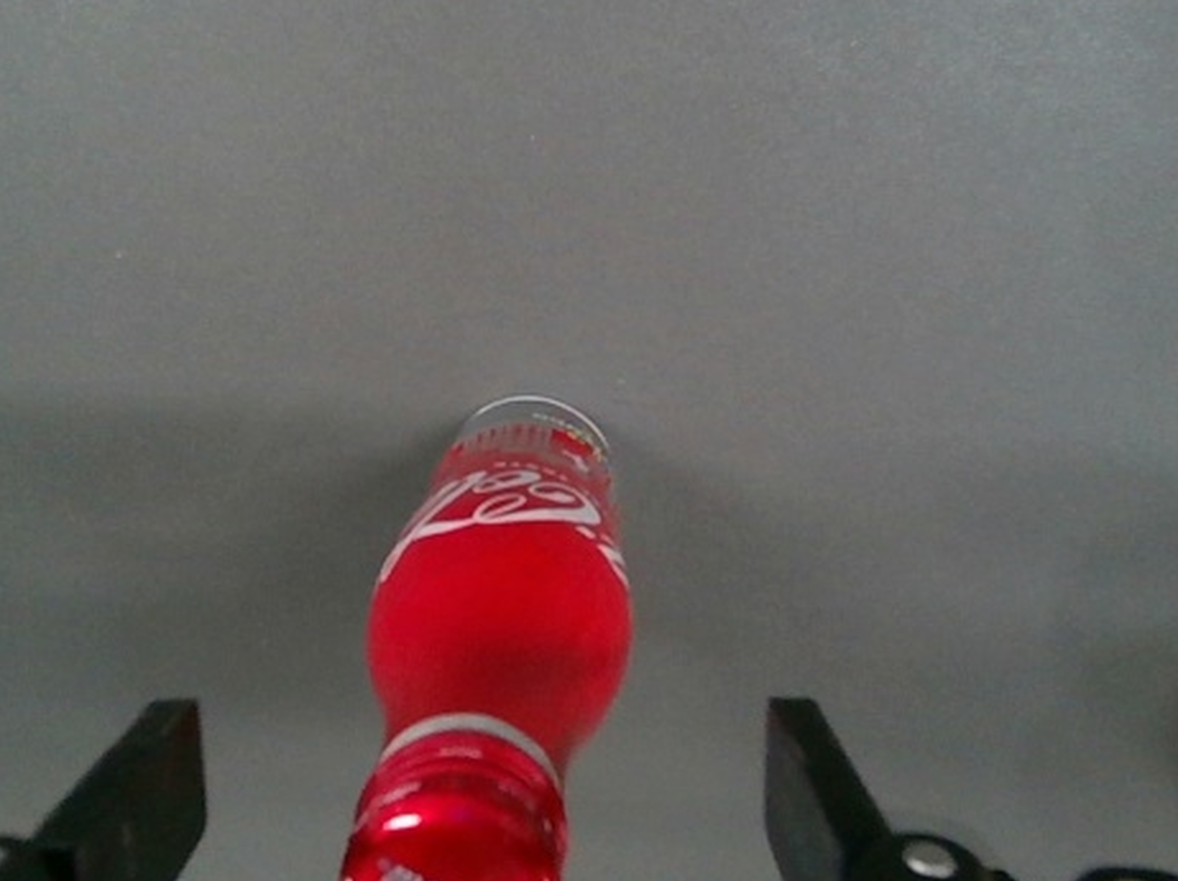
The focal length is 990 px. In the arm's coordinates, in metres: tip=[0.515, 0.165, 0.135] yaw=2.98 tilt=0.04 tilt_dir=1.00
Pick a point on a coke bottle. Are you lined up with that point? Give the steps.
Coke bottle: at (489, 754)
Where the gripper would land: (474, 719)
Error right in the picture ≈ 0.005 m
Error up in the picture ≈ 0.009 m, ignoring height (the point only appears below the landing spot because of the viewpoint)
Picture right, in the arm's axes = (cos(yaw), sin(yaw)) = (cos(2.98), sin(2.98)) = (-0.987, 0.161)
Picture up, in the arm's axes = (-sin(yaw), cos(yaw)) = (-0.161, -0.987)
Move = error right × picture right + error up × picture up = 0.005 × (-0.987, 0.161) + 0.009 × (-0.161, -0.987) = (-0.006, -0.008) m
Goal = tip + move = (0.515, 0.165) + (-0.006, -0.008) = (0.509, 0.157) m
Length of the move = √((-0.006)² + (-0.008)²) = 0.010 m
Lined up (within 0.02 m)? 0.010 < 0.02, so yes
